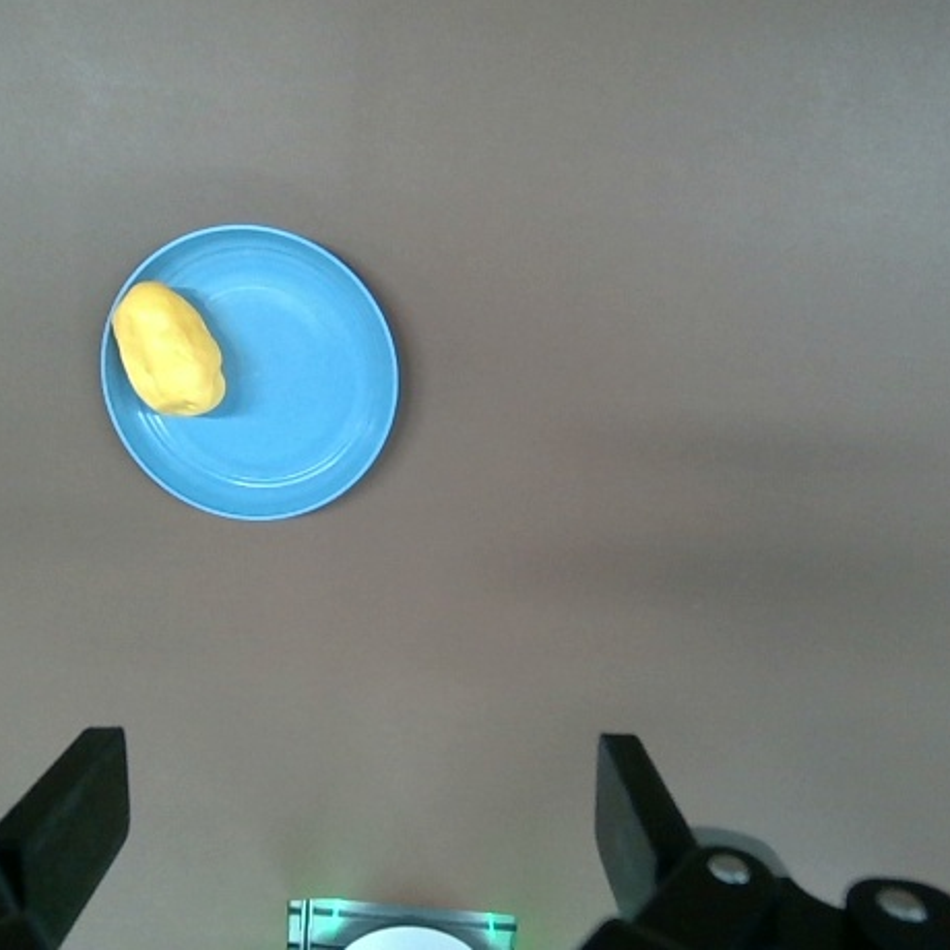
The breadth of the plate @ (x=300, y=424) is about 19.7 cm.
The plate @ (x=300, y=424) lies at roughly 55.6 cm from the camera.
